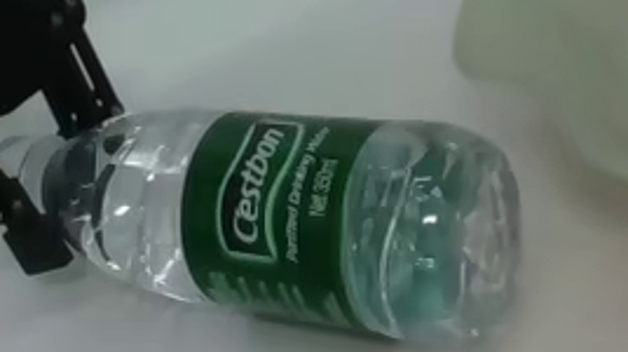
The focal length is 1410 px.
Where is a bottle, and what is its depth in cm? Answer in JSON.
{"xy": [378, 228], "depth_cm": 37.9}
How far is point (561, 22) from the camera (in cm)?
46.0
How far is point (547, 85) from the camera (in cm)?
41.0
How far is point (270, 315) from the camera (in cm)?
43.9
